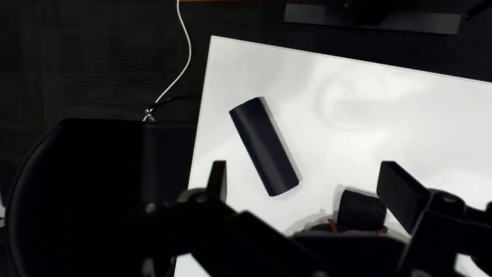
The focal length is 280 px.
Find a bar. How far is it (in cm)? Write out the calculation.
Location: (265, 147)
Edge pixels: (245, 102), (287, 190)
Apparent span = sqrt((287 - 245)^2 + (190 - 102)^2) = 98 px
True span: about 16.7 cm
Distance = focal length * true span / apparent span = 280 * 16.7 / 98 = 47.7 cm
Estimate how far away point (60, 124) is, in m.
0.479
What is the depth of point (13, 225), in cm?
42.6
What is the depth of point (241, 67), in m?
0.495
